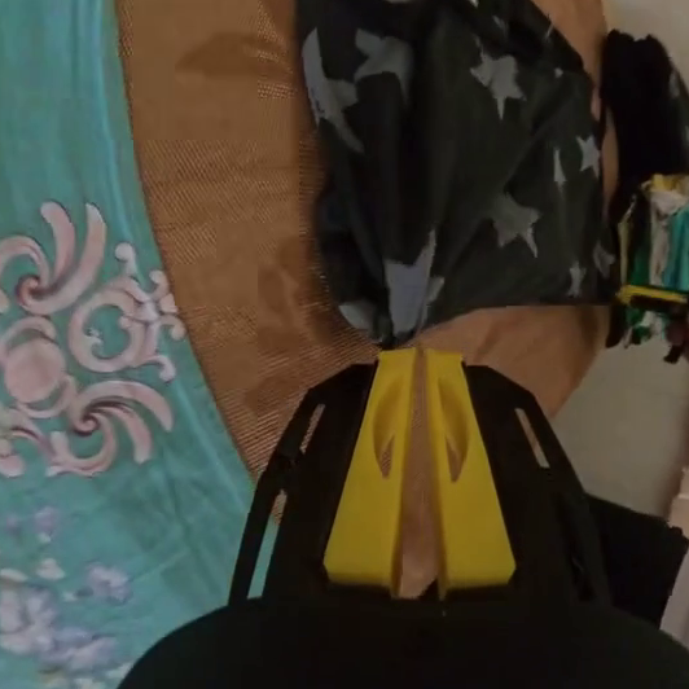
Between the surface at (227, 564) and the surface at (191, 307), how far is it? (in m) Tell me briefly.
The surface at (191, 307) and the surface at (227, 564) sit about 0.146 m from each other.
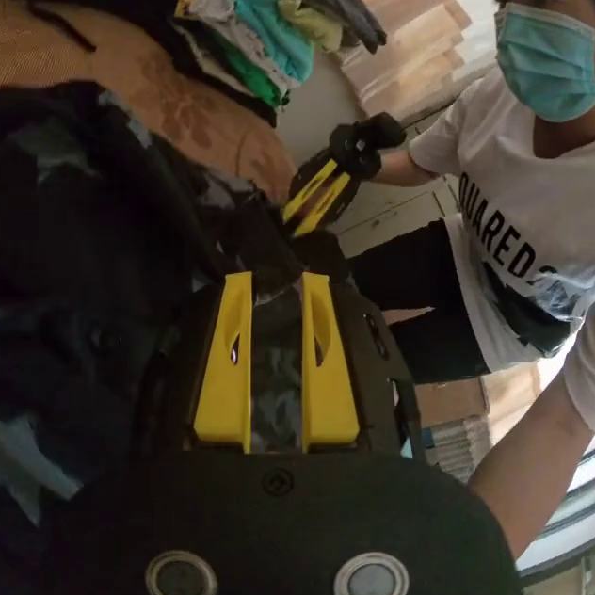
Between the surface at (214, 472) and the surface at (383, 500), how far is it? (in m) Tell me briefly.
The surface at (383, 500) and the surface at (214, 472) sit about 0.037 m from each other.
